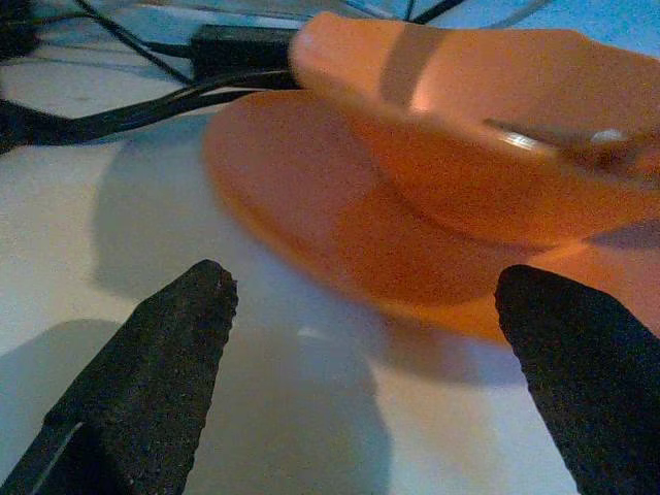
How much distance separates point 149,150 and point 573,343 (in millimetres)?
207

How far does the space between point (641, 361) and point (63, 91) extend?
322 mm

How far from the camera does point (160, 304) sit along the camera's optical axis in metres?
0.077

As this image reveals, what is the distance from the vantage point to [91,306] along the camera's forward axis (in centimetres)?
13.1

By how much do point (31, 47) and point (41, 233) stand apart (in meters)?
0.251

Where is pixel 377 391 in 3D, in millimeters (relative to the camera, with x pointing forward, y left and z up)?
(115, -13, -40)

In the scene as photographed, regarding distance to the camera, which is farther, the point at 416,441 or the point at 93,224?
the point at 93,224

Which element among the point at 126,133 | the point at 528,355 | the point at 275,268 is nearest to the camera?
the point at 528,355

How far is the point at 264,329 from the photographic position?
0.128 metres

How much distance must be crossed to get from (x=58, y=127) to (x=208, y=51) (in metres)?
0.127

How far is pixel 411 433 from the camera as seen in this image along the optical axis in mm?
106

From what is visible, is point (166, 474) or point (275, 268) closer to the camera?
point (166, 474)

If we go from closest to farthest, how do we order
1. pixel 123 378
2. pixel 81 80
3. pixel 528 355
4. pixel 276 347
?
pixel 123 378, pixel 528 355, pixel 276 347, pixel 81 80

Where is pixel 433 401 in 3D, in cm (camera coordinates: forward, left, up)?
(11.3, -2.8, -4.2)

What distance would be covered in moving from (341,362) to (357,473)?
0.031 m

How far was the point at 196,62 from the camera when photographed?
0.298 m

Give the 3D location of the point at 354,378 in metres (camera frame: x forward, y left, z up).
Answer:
(0.117, -0.006, -0.037)

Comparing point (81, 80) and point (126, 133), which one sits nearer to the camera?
point (126, 133)

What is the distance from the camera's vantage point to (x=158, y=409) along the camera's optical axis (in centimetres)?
6.4

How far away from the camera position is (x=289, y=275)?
5.71 inches

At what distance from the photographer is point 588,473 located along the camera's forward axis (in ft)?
0.222

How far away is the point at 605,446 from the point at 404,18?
32.0 centimetres

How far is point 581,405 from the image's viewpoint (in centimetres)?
6.9
